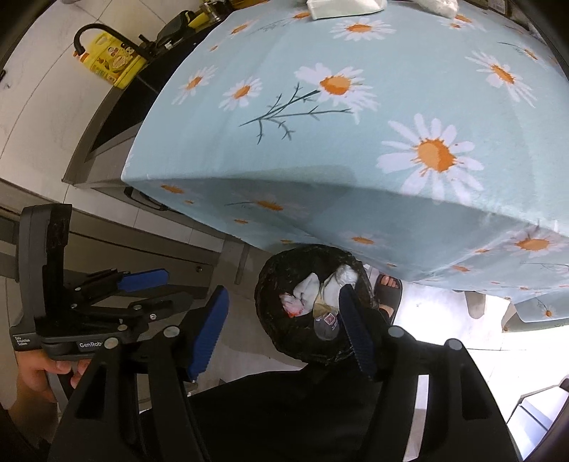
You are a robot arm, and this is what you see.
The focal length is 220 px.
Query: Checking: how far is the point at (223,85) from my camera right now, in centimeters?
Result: About 16.1 cm from the camera.
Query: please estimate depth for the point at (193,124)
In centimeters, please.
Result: The depth is 16.0 cm.
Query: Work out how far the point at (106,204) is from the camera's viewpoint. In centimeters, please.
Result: 55.2 cm or so.
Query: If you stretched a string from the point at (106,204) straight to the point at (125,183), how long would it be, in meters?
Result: Straight line: 0.520 m.
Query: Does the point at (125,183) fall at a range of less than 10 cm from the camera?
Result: no
